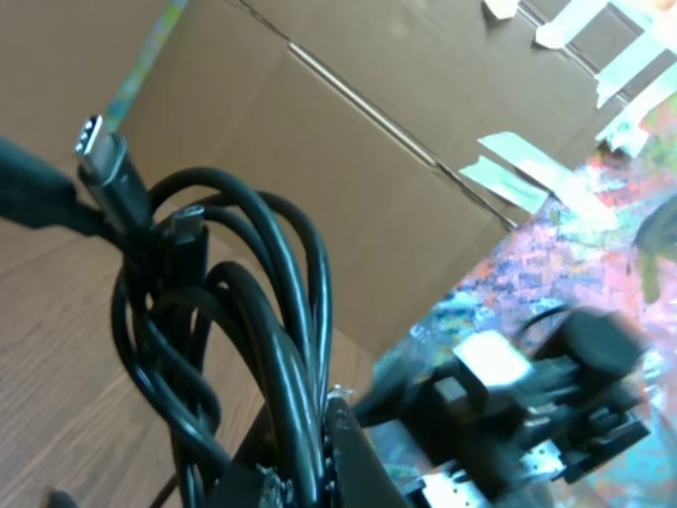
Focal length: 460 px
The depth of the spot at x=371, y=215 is 1005 mm.
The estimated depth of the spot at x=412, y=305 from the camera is 1071 mm.
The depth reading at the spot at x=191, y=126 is 984 mm.
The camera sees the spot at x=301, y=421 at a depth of 74 mm.
